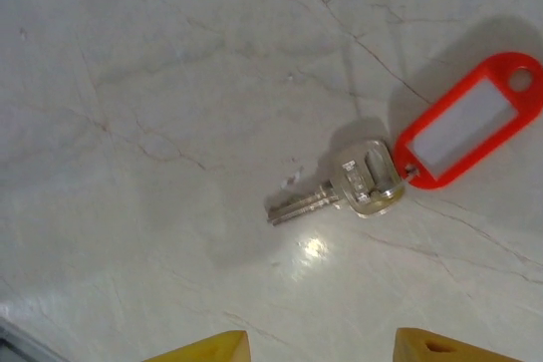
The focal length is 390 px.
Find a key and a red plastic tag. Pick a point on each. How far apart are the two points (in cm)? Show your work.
Key: pixel (366, 182), depth ~ 13.3 cm
Red plastic tag: pixel (483, 110), depth ~ 11.5 cm
Difference in the image plane ~ 3.8 cm
Depth difference = 13.3 - 11.5 = 1.8 cm
Straight-line distance = sqrt(difference in the image plane**2 + depth difference**2) = sqrt(3.8**2 + 1.8**2) = 4.2 cm
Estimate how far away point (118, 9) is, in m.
0.148
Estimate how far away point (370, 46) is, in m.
0.120
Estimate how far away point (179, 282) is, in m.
0.179
